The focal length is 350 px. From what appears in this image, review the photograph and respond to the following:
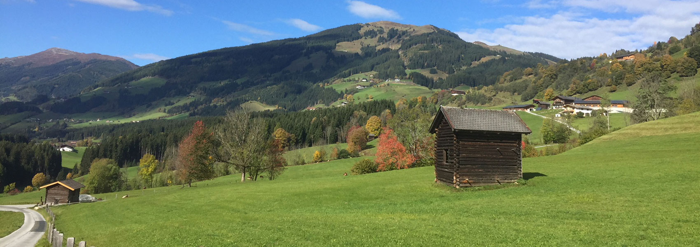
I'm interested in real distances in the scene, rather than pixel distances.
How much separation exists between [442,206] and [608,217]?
9.93 meters

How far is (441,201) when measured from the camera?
1078 inches

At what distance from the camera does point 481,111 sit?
33750 mm

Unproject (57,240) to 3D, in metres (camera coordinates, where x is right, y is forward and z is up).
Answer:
(-12.18, 14.58, -4.88)

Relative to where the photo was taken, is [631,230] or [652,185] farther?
[652,185]

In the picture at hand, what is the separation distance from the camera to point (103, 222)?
3092 cm

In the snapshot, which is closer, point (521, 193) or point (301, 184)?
point (521, 193)

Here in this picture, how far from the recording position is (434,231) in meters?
16.6

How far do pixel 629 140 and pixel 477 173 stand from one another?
42.1m

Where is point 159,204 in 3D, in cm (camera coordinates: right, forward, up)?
(-2004, 3691, -853)

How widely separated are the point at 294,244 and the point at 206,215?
49.0 feet

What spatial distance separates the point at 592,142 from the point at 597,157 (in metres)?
19.4

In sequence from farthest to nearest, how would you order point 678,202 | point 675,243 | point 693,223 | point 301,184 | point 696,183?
point 301,184 → point 696,183 → point 678,202 → point 693,223 → point 675,243

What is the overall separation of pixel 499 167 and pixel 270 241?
23.5m

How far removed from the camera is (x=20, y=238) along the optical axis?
2975 centimetres

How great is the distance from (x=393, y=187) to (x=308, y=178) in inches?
927

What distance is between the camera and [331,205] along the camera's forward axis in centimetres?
2908

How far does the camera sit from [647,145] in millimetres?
50000

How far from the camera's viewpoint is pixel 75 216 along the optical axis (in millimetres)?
38844

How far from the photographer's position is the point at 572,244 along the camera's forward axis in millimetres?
13578

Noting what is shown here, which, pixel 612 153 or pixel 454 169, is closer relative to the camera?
pixel 454 169

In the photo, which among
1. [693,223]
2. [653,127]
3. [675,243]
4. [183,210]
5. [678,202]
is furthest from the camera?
[653,127]

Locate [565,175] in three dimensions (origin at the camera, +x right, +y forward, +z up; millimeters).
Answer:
(21479, 34812, -5139)
